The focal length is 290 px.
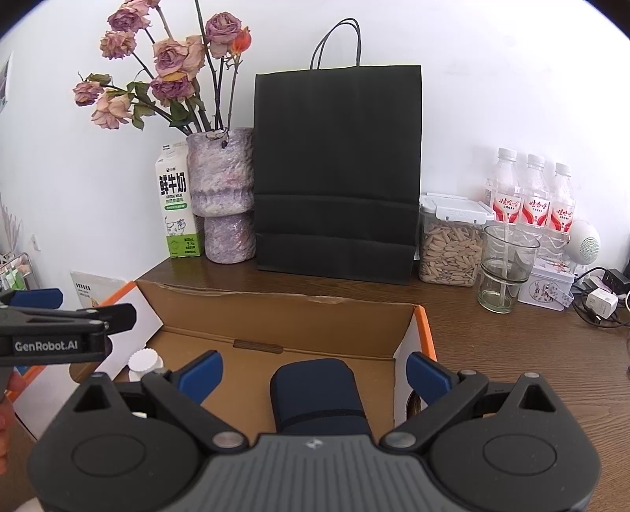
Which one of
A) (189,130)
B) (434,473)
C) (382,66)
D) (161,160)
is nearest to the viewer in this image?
(434,473)

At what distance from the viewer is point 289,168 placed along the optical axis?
41.0cm

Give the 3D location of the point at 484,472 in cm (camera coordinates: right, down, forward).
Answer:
(3.2, 3.6, 4.0)

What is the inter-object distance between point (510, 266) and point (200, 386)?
37.8 centimetres

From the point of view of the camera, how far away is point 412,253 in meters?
0.41

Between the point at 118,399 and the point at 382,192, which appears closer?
the point at 118,399

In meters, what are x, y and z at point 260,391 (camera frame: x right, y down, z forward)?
(-0.051, 0.100, 0.257)

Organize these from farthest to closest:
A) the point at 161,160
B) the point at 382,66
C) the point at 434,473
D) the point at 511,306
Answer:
the point at 161,160 → the point at 511,306 → the point at 382,66 → the point at 434,473

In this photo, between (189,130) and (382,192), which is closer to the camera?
(382,192)

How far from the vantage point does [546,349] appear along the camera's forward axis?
277mm

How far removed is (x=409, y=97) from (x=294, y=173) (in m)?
0.20

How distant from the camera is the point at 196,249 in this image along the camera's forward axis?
1.795ft

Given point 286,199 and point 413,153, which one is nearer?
point 413,153

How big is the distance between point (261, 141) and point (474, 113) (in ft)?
1.17

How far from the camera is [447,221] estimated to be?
0.38 meters

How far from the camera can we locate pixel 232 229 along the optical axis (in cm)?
49.2

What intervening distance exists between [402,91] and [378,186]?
14.0cm

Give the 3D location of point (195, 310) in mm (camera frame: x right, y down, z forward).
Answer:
(-135, 29, 309)

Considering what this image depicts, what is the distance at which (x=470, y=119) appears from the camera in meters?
0.39

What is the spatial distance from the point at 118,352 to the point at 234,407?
14.9 centimetres

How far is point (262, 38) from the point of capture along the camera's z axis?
1.299ft

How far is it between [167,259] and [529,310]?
26.12 inches

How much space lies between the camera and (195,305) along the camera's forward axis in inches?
12.08
